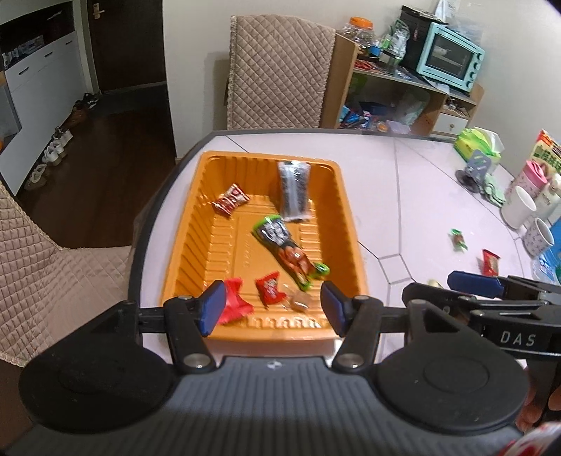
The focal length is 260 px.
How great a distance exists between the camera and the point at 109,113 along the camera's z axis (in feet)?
6.507

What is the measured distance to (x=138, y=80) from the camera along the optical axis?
7.349 feet

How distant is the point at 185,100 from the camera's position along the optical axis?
4.089ft

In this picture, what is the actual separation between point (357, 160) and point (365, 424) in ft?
1.798

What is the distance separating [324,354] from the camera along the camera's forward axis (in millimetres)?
281

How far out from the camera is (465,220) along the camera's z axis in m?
0.461

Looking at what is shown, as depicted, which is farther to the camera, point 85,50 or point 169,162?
point 85,50

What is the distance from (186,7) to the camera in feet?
2.744

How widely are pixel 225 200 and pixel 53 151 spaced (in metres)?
2.047

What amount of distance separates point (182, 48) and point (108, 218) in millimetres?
981

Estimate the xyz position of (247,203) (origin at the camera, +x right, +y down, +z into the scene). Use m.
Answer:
(-0.041, -0.030, 0.416)

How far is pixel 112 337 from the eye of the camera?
0.062 m

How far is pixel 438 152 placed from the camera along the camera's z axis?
0.631m

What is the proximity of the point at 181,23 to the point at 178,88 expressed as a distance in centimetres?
36.6

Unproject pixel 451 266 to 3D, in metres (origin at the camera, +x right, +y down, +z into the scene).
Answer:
(0.315, 0.078, 0.380)

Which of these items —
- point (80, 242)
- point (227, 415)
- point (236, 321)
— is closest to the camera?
point (227, 415)

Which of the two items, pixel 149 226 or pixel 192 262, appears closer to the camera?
pixel 192 262

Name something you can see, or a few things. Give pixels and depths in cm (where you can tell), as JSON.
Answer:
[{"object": "red packet", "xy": [231, 199], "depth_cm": 39.5}, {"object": "long green-and-orange packet", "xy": [285, 250], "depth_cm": 33.9}, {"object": "pale clear-wrapped sweet", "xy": [298, 301]}, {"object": "orange tray", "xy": [345, 214], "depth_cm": 33.6}, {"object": "white table", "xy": [403, 182], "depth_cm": 50.7}]
